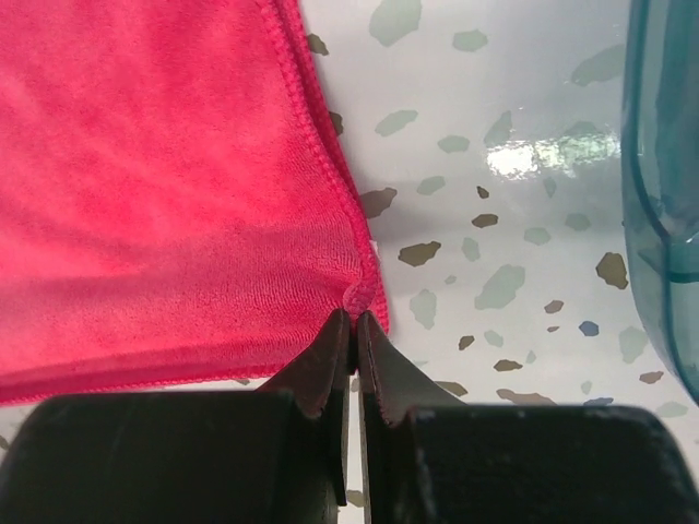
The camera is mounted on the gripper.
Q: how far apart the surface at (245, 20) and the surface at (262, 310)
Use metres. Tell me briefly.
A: Estimated: 0.118m.
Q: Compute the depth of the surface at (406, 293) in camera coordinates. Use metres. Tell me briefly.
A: About 0.203m from the camera.
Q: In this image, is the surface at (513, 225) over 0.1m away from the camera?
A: yep
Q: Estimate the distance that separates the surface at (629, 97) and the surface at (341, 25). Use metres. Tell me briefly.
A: Close to 0.105m.
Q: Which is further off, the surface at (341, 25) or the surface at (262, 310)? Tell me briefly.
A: Farther: the surface at (262, 310)
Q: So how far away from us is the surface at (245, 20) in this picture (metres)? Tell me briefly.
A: Roughly 0.156m from the viewpoint.
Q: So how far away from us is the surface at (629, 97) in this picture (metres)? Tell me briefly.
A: Roughly 0.149m.
